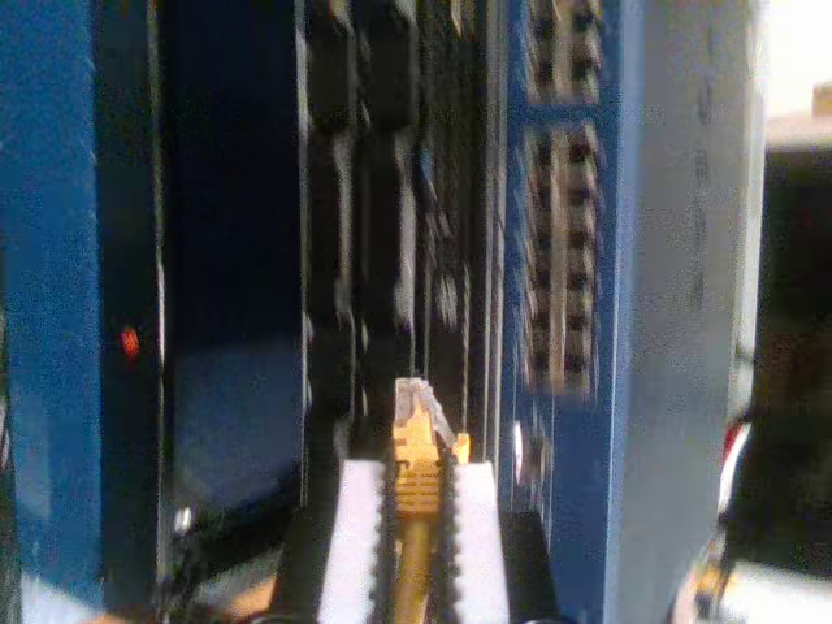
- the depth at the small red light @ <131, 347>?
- 406 millimeters
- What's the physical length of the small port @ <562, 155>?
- 94 millimeters
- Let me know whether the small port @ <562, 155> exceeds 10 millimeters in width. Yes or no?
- yes
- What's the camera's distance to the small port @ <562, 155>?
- 280 millimeters
